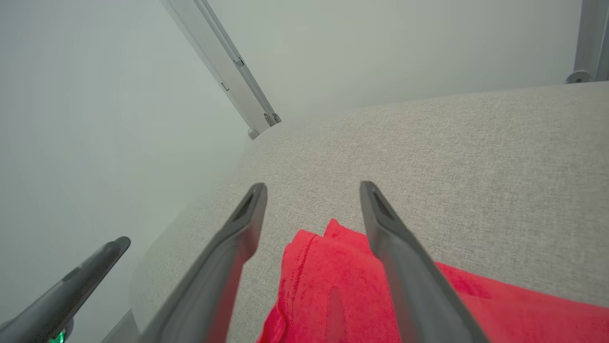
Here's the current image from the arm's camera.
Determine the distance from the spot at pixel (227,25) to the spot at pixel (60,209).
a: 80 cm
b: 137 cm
a
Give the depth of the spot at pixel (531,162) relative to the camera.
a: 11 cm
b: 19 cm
b
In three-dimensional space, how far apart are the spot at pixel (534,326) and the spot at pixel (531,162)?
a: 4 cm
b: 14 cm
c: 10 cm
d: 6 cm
b
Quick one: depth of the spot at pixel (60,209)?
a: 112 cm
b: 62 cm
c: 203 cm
b
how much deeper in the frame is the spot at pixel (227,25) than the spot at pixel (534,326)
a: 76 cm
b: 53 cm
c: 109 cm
a
